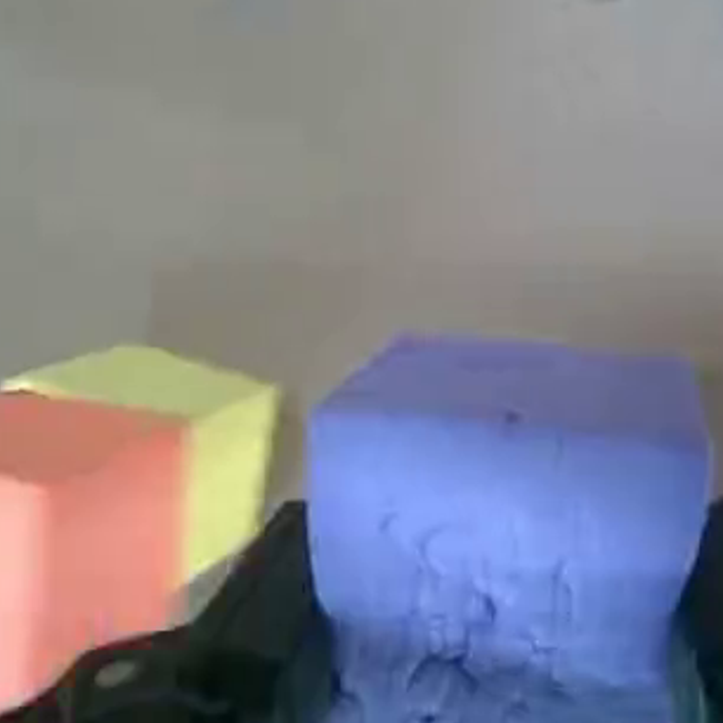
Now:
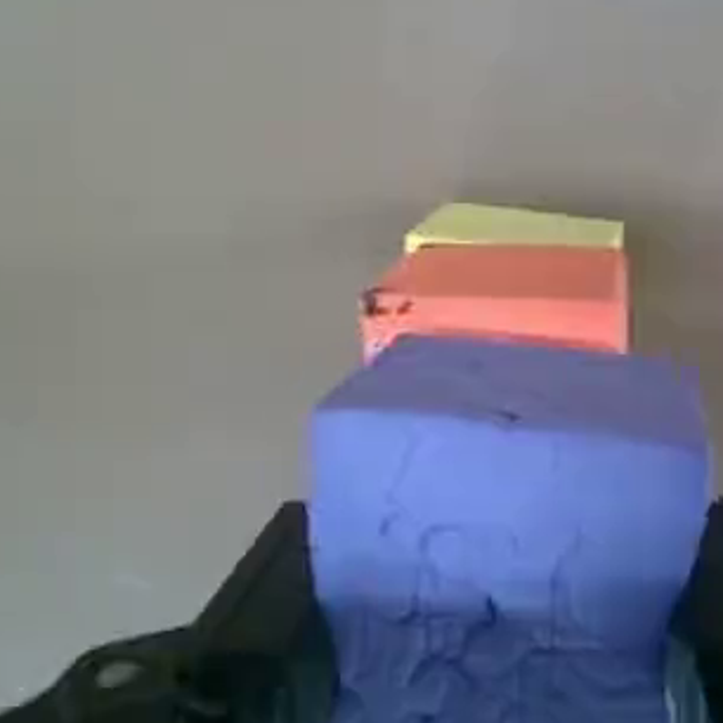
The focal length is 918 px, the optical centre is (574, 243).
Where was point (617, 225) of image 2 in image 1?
[265, 387]
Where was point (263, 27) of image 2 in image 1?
out of view
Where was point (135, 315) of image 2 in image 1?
out of view
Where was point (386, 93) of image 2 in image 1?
[84, 231]
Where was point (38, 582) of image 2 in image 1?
out of view
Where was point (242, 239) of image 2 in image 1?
out of view
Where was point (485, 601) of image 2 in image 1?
moved
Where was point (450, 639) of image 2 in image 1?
moved
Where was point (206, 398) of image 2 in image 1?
out of view
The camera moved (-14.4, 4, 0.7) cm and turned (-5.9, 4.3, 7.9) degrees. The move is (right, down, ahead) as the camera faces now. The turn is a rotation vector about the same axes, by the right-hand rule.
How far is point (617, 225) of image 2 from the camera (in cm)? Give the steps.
Match in image 1: (265, 387)
Lens distortion: small
Without the rotation = (265, 387) rotated by (5.9, -4.3, -7.9) degrees = (208, 341)
Disparity in x = 208 - 617 = -409 px
Pixels from centre = 208 - 574 = -366 px
Depth = (focal length × move right - pixels from centre × move ahead) / disparity = (918 × (-14.4) - (-366) × 0.7) / (-409) = (-13219.2 - (-256.2)) / (-409) = -12963 / (-409) = 31.7 cm
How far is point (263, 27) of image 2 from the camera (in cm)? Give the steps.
Match in image 1: out of view, so can't triangulate
Depth ≈ 31.6 cm
